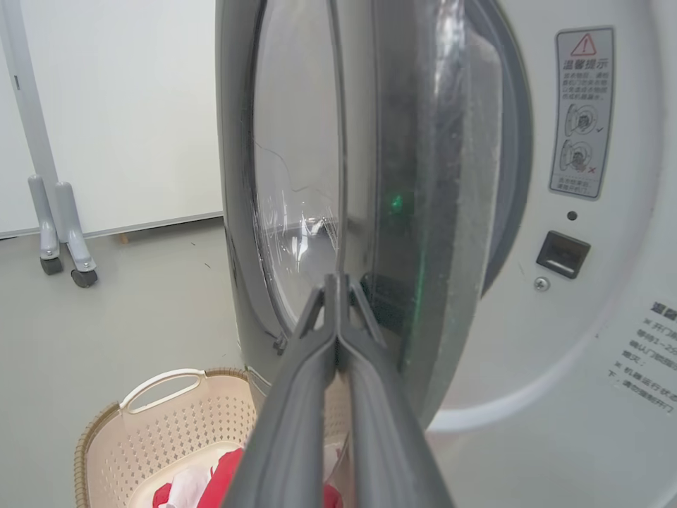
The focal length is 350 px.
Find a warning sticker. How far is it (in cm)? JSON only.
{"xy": [580, 113], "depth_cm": 13.2}
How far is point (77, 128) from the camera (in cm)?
85.9
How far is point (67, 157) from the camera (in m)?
0.869
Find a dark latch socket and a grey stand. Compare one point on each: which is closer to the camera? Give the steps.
Dark latch socket: at (561, 255), depth ≈ 15.1 cm
Grey stand: at (60, 232), depth ≈ 94.2 cm
Depths: 15.1 < 94.2
Answer: dark latch socket
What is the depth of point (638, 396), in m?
0.135
